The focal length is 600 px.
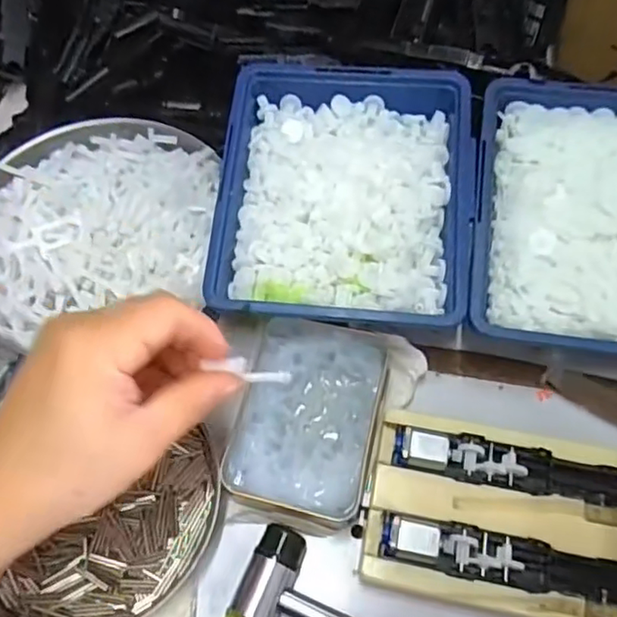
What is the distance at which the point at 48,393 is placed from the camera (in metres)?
0.21

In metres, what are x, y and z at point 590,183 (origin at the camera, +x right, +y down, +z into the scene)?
(0.161, -0.071, 0.341)

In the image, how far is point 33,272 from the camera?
371 millimetres

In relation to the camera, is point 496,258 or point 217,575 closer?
point 217,575

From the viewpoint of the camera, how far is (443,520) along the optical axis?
30.0 cm

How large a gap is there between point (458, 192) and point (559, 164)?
61 millimetres

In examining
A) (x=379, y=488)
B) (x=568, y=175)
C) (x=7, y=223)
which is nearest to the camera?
(x=379, y=488)

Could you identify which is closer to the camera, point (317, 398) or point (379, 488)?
point (379, 488)

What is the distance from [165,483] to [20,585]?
0.278 feet

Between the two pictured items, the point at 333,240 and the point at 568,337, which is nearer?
the point at 568,337

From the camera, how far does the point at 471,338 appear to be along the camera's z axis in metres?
0.37

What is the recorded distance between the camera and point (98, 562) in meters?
0.31

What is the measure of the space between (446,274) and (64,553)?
0.827 feet

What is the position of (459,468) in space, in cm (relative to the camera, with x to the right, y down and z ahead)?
(7.9, 8.4, 31.2)

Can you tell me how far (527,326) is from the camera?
0.32 metres

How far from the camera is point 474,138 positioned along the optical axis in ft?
1.16

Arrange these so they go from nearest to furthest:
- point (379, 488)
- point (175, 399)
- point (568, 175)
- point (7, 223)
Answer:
point (175, 399) → point (379, 488) → point (568, 175) → point (7, 223)

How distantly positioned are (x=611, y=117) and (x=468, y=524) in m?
0.25

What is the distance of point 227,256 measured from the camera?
1.134 feet

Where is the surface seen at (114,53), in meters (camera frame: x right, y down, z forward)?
(-0.143, -0.188, 0.441)

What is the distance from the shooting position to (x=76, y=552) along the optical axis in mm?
310

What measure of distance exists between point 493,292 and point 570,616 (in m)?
0.16

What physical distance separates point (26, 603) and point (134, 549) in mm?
57
